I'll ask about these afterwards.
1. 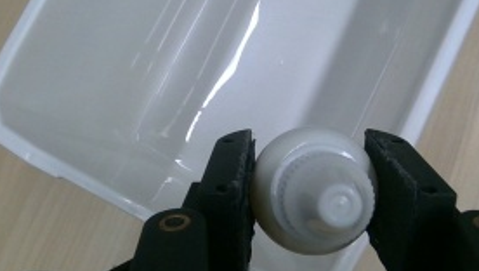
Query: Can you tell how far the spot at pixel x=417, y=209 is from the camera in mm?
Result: 70 mm.
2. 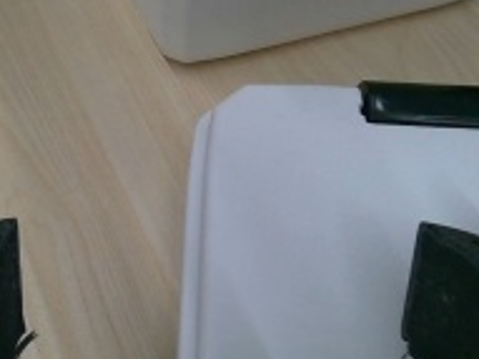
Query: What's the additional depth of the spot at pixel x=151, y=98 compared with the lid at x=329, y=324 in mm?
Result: 71 mm.
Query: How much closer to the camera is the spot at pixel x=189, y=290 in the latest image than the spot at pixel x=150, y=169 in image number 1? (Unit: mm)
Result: 134 mm.
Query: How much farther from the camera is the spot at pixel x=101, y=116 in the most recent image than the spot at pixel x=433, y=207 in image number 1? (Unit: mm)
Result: 142 mm.
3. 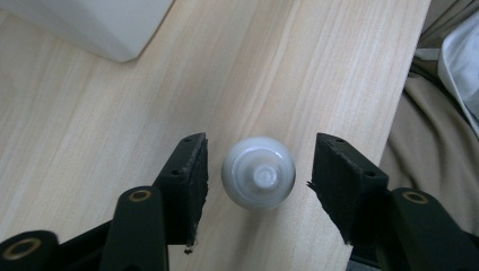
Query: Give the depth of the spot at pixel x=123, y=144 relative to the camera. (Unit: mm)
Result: 151 mm.
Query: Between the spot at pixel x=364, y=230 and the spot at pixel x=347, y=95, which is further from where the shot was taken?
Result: The spot at pixel x=347, y=95.
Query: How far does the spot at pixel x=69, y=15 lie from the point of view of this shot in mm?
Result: 99 mm.
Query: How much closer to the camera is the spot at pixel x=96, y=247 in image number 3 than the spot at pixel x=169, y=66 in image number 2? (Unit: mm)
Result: 168 mm.
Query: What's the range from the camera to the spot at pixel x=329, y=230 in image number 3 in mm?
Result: 145 mm.
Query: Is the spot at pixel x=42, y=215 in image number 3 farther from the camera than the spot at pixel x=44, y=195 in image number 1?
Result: No.
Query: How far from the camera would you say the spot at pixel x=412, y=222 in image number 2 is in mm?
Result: 170 mm.
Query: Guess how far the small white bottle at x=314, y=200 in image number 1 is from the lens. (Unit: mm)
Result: 79 mm.
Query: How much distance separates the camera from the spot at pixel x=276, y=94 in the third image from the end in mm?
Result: 282 mm.
